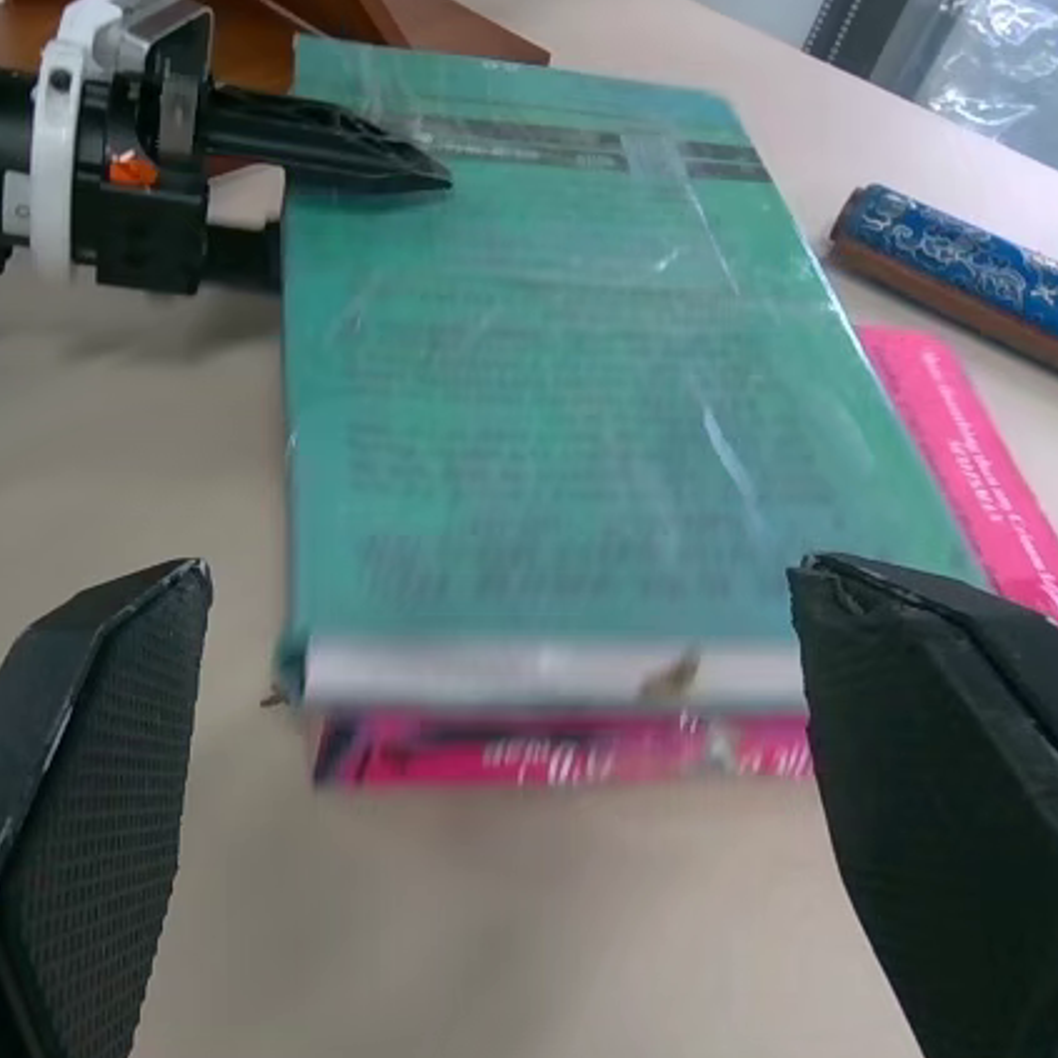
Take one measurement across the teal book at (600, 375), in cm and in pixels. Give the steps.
True span ~ 14.9 cm
Edge pixels: (287, 373), (875, 378)
Span in the image = sqrt((875 - 287)**2 + (378 - 373)**2) = 588 px
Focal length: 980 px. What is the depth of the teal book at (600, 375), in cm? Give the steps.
Distance from the camera = focal length * true span / span in the image = 980 * 14.9 / 588 = 24.8 cm
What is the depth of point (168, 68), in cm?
25.6
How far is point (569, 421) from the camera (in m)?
0.225
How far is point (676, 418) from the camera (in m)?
0.229
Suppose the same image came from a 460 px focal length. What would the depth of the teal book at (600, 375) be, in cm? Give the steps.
Distance from the camera = focal length * true span / span in the image = 460 * 14.9 / 588 = 11.7 cm
